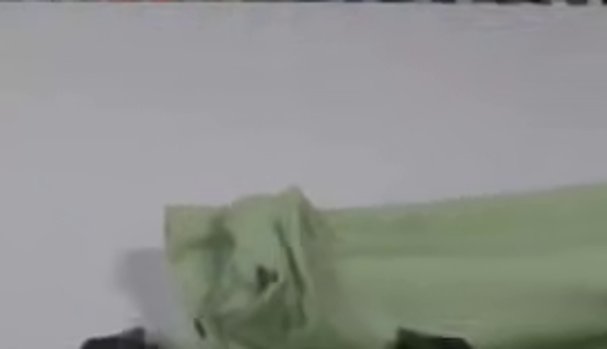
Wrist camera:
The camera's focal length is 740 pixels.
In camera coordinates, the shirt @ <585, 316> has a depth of 26.5 cm.
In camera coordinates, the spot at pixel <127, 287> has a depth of 26.7 cm.
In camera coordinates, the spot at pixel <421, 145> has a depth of 39.4 cm.
